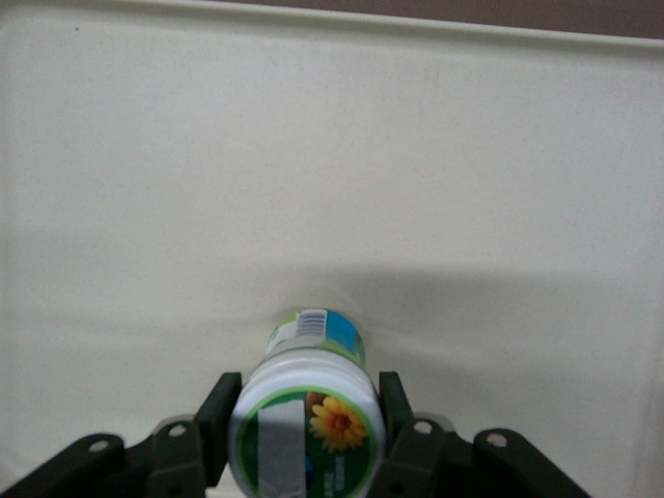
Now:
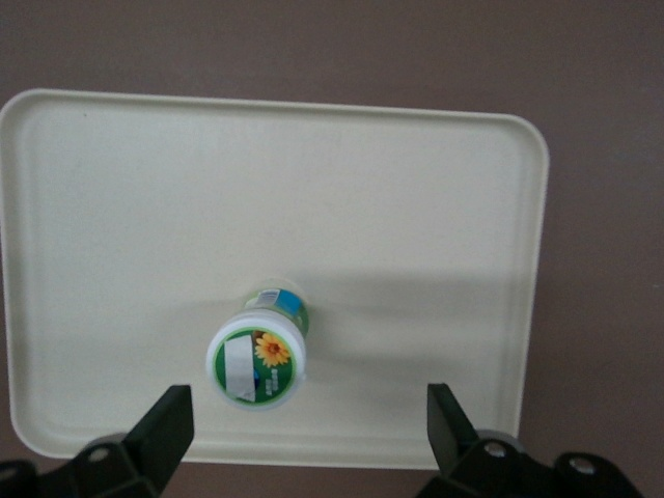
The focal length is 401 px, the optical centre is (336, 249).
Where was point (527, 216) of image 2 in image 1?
out of view
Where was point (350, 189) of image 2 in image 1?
[447, 150]
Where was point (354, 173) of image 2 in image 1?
[455, 128]
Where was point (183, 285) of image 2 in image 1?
[203, 277]
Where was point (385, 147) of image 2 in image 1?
[502, 92]
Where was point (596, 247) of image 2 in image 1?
out of view
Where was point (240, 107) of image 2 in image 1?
[297, 24]
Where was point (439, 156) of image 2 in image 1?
[580, 107]
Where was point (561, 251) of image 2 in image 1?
out of view
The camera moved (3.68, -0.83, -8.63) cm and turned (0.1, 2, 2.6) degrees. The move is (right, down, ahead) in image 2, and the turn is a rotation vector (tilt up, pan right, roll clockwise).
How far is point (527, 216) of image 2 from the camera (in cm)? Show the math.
Match in image 1: out of view, so can't triangulate
Depth ≈ 29.4 cm
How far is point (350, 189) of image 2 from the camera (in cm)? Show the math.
Match in image 1: (447, 150)
Lens distortion: small
Without the rotation = (447, 150) rotated by (-0.1, -2, -2.6) degrees = (428, 147)
Parallax in x = 428 - 350 = 78 px
Pixels from centre = 428 - 336 = 92 px
Depth = (focal length * move right - pixels from centre * move ahead) / parallax = (401 * 3.68 - 92 * (-8.63)) / 78 = (1475.68 - (-793.96)) / 78 = 2269.64 / 78 = 29.1 cm
